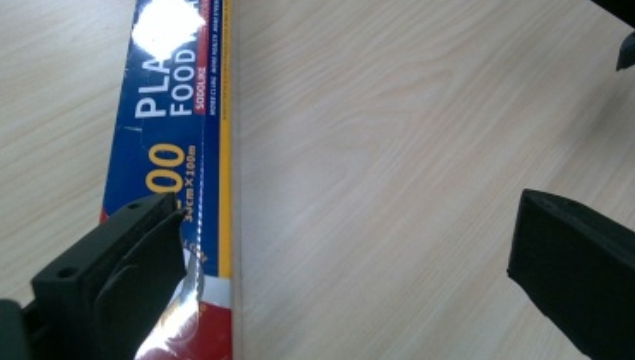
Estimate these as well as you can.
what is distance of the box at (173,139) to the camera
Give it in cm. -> 16.0
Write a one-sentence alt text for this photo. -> A blue, yellow and red food wrap box lies on a pale wood-grain surface between black gripper jaws.
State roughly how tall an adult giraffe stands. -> about 5 metres
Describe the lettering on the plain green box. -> The box isn't green; it's mostly blue.
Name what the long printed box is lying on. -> a light wood-grain surface
